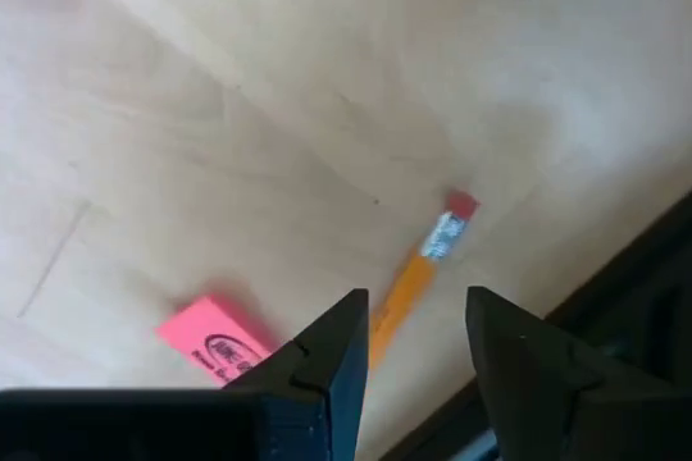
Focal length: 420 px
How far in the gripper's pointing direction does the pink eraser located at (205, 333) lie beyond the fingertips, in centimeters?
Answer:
1.4 cm
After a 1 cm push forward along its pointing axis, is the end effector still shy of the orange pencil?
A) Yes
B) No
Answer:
A)
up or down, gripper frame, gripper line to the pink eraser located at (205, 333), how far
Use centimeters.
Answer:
down by 2.0 cm
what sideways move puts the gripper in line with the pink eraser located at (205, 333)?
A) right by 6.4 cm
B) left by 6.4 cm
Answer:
B)
